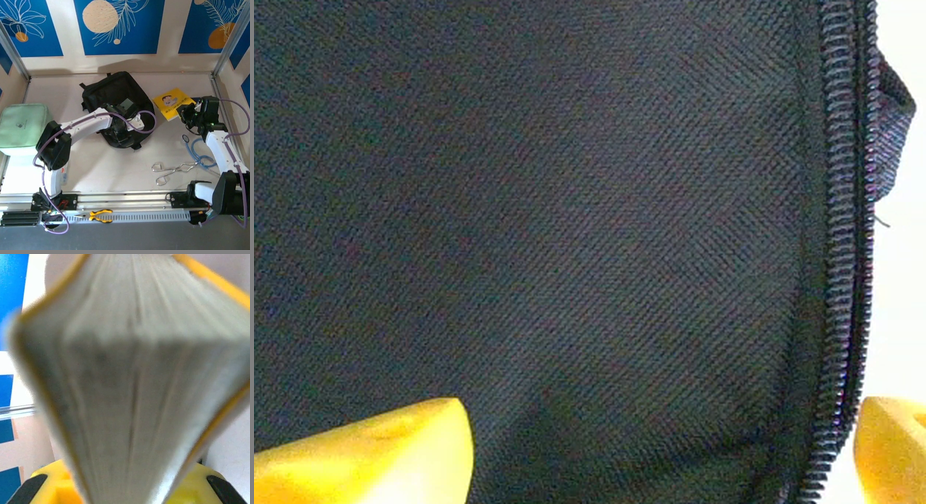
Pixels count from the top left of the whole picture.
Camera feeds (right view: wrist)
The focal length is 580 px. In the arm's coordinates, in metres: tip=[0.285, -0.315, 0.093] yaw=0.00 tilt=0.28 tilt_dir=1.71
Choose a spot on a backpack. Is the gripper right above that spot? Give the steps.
Backpack: at (476, 155)
Going straight down, the gripper lands at: (667, 377)
Gap right in the picture: about -0.036 m
Gap up in the picture: about 0.041 m
Picture right, in the arm's axes = (cos(yaw), sin(yaw)) = (cos(0.00), sin(0.00)) = (1.000, 0.000)
Picture up, in the arm's axes = (-sin(yaw), cos(yaw)) = (0.000, 1.000)
Move = gap right * picture right + gap up * picture up = -0.036 * (1.000, 0.000) + 0.041 * (0.000, 1.000) = (-0.036, 0.041) m
Target = tip + move = (0.285, -0.315) + (-0.036, 0.041) = (0.249, -0.274) m
Length of the move = sqrt((-0.036)^2 + 0.041^2) = 0.055 m
Lined up (within 0.02 m)? 0.055 >= 0.02, so no
